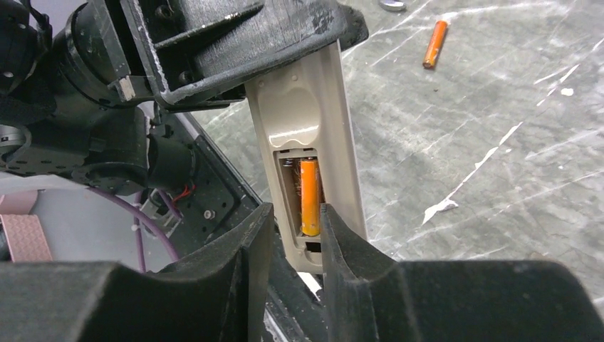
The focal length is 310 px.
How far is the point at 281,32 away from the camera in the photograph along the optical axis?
0.123 metres

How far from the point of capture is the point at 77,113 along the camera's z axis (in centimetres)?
19.8

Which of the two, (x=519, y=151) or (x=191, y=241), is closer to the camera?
(x=519, y=151)

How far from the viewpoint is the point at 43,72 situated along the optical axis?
0.181 meters

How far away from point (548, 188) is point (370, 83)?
0.583ft

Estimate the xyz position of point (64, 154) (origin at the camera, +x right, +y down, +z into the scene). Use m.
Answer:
(-0.174, -0.011, 0.219)

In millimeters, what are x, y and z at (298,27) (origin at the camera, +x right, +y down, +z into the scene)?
(-3, -55, 120)

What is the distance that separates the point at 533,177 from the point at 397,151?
0.108 m

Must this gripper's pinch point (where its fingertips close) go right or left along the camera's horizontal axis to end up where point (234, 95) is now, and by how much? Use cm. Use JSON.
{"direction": "left", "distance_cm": 3.4}

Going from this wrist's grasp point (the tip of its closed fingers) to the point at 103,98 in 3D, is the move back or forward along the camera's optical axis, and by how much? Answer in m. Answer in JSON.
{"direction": "forward", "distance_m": 0.034}

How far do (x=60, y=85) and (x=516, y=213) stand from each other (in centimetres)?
32.7

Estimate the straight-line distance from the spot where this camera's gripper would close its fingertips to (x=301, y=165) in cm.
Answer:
2.1

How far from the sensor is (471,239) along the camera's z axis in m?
0.252

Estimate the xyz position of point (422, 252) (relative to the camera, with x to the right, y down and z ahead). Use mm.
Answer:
(99, 72, 267)

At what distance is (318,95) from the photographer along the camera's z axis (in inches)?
5.38

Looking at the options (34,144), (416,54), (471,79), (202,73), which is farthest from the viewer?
(416,54)

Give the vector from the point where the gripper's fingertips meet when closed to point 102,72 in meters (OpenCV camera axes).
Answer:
(-0.105, -0.071, 0.016)

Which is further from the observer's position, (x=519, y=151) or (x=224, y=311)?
(x=519, y=151)

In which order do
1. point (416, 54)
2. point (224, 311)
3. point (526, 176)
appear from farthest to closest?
point (416, 54)
point (526, 176)
point (224, 311)

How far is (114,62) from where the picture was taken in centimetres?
13.8

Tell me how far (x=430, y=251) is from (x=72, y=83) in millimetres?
284

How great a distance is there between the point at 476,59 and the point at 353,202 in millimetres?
210

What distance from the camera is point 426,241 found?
0.876 feet

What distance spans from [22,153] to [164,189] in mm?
174

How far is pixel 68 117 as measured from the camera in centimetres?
20.1

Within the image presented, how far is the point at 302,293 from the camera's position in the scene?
308mm
